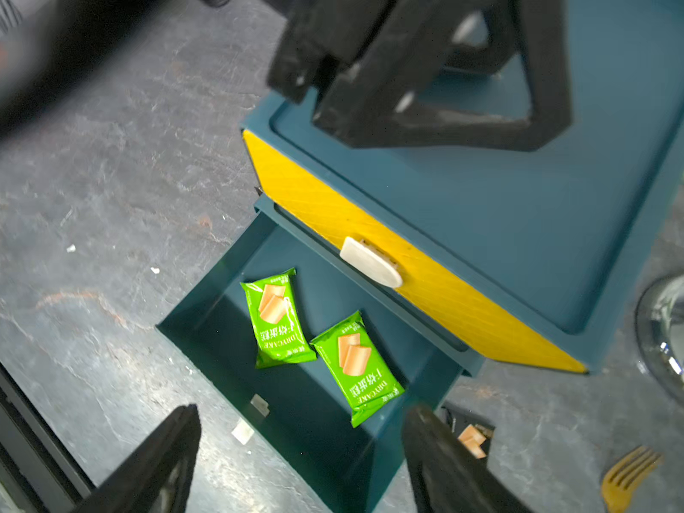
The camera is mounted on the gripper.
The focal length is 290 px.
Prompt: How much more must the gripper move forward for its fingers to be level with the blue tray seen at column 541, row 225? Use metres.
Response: 0.059 metres

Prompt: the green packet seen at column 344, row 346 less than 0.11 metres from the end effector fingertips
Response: no

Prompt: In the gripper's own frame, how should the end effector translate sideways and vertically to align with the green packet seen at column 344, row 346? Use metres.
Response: right: 0.043 metres / down: 0.120 metres

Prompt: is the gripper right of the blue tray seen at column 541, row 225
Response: no

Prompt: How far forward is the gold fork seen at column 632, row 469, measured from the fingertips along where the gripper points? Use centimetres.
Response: 11.1 centimetres

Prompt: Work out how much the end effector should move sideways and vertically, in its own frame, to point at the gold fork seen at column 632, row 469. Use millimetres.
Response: right: 336 millimetres / down: 224 millimetres

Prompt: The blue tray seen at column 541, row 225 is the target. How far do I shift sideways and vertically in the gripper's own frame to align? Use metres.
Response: right: 0.107 metres / up: 0.041 metres

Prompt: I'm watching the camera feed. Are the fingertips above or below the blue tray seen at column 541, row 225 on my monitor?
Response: below

